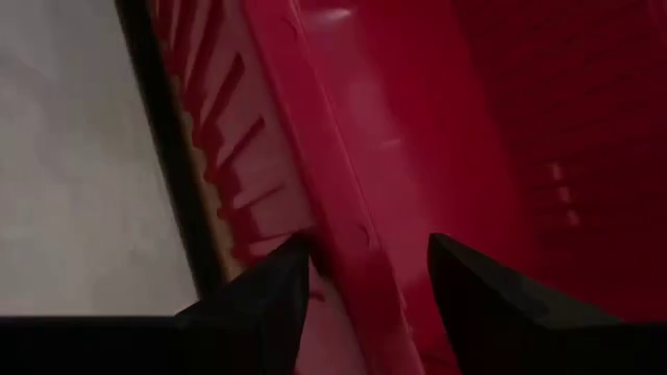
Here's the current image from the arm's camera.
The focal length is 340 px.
The difference in camera distance, the point at (x=125, y=39) minus the point at (x=54, y=311), is 7.1 centimetres.
The point at (x=562, y=295) appears at a camera distance of 6.7 centimetres.
The camera is separated from the point at (x=64, y=94) by 28.4 centimetres.
The z-distance from the camera to the point at (x=138, y=249) is 28.5 centimetres.
Of the point at (x=240, y=296) and the point at (x=131, y=194), the one in front from the camera's view is the point at (x=240, y=296).
